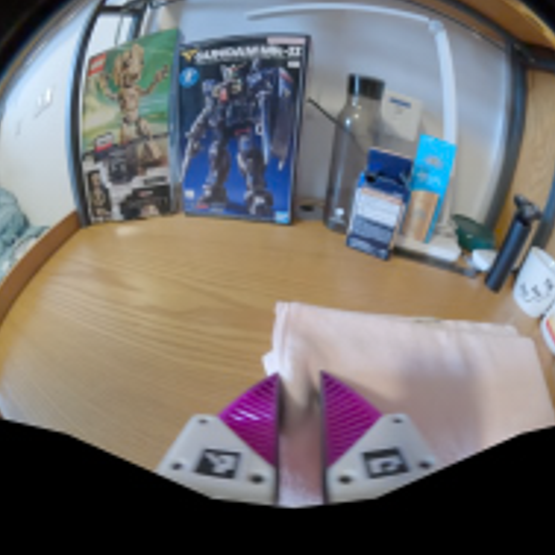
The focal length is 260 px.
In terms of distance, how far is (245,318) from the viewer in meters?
0.258

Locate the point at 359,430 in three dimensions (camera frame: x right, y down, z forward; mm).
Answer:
(33, 65, 90)

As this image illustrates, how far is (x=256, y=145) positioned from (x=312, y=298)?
226 mm

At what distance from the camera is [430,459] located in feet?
0.199

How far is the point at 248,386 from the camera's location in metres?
0.200

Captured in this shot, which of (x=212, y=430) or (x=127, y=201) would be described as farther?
(x=127, y=201)

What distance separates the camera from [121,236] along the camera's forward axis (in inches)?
14.75

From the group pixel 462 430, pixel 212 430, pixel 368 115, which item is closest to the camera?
pixel 212 430

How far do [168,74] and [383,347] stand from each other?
49.2 centimetres

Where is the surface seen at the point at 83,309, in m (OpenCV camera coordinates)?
(-0.240, 0.040, 0.245)

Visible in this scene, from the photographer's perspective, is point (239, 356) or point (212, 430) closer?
point (212, 430)

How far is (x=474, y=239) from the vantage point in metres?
0.374

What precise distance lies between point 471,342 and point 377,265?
0.168 metres

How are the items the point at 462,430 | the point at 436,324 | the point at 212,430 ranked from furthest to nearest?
1. the point at 436,324
2. the point at 462,430
3. the point at 212,430

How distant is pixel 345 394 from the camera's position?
12.2 centimetres

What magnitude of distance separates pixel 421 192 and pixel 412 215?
0.041 metres

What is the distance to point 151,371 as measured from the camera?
20.1 centimetres

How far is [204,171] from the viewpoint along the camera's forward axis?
0.369 meters

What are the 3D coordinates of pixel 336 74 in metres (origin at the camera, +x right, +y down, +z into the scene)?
(0.106, -0.393, 0.370)

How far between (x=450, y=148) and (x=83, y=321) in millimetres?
516

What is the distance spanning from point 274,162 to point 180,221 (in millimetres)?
189

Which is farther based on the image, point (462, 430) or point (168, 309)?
point (168, 309)

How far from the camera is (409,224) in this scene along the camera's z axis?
0.353m
